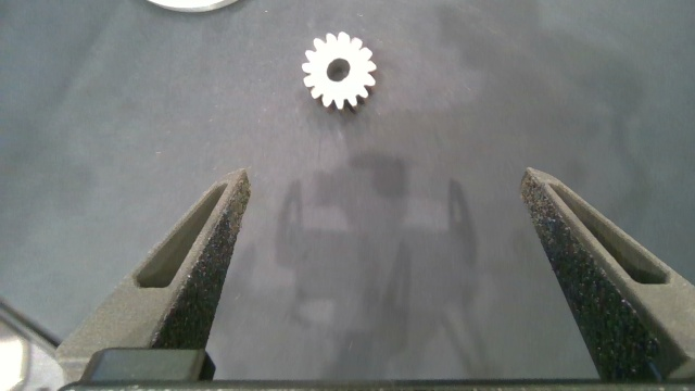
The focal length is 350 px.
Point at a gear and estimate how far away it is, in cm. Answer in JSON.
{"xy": [339, 66], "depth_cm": 22.4}
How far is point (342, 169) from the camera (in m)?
0.233
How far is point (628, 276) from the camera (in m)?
0.077
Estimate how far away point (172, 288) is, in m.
0.076
